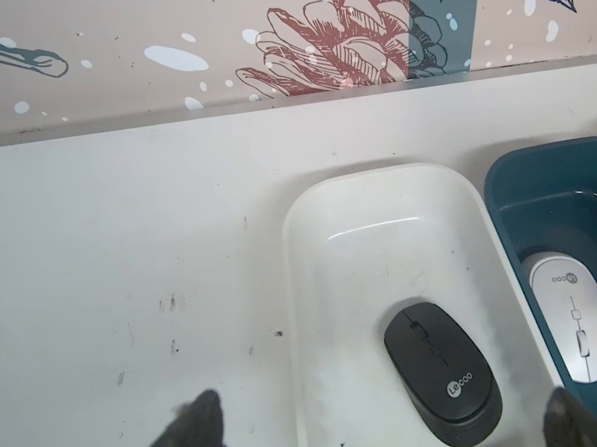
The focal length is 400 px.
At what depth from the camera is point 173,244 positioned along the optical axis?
16.33 inches

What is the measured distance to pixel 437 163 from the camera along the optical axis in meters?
0.410

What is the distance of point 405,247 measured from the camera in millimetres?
364

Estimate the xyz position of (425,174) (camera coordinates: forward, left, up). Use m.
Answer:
(0.335, -0.112, 0.040)

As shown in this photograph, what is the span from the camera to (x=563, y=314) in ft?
0.916

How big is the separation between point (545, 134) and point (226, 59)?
15.21 inches

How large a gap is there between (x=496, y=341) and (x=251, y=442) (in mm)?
194

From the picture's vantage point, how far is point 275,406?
32.2 centimetres

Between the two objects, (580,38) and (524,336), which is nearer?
(524,336)

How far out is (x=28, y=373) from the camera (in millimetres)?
375

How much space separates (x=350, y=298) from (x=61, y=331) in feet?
0.787

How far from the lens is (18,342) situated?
39.1 centimetres

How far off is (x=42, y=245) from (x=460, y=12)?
50.6 cm

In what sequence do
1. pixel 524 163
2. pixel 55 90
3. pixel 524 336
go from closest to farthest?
1. pixel 524 336
2. pixel 524 163
3. pixel 55 90

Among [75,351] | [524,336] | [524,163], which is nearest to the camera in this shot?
[524,336]

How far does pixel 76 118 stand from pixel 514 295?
1.759 ft

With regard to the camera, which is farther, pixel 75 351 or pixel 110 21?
pixel 110 21

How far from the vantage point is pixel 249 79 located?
20.18 inches

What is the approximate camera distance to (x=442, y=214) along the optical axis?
35.4 cm

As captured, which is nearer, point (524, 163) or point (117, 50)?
point (524, 163)

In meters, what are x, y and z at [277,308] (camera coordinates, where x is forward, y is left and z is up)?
(0.362, 0.014, -0.066)

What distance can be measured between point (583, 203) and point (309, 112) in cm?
31.6

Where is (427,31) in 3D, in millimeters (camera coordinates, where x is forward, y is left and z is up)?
(465, -163, 229)
